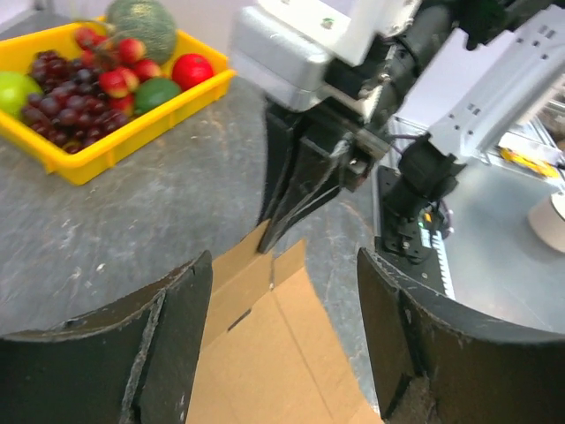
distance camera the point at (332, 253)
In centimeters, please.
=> Its depth is about 51.1 centimetres.
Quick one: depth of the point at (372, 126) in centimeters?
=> Somewhere near 19.0 centimetres.
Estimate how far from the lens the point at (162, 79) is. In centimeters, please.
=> The point at (162, 79) sits about 54.3 centimetres away.
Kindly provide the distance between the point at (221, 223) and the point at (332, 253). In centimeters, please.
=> Around 16.7 centimetres, point to point.
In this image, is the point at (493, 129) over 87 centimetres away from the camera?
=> no
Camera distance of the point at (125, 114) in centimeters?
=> The camera is 53.2 centimetres from the point at (125, 114).
